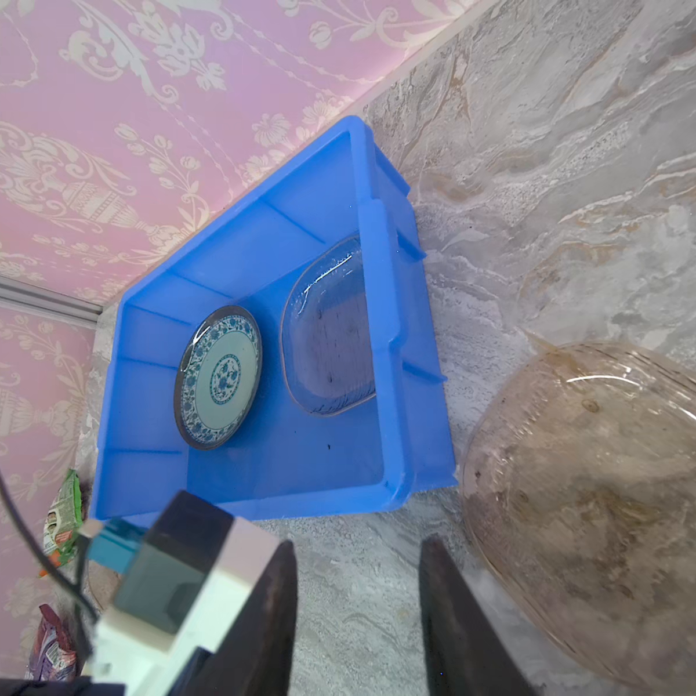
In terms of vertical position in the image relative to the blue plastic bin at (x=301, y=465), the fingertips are further down.
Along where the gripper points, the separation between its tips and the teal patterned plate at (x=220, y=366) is 33 centimeters.
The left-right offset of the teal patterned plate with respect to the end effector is 15 centimeters left.
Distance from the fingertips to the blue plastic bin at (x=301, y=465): 27 centimeters.
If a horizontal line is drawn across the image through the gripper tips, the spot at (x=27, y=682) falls below it.
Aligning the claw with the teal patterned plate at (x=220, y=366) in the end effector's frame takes 15 centimeters left and 14 centimeters down.
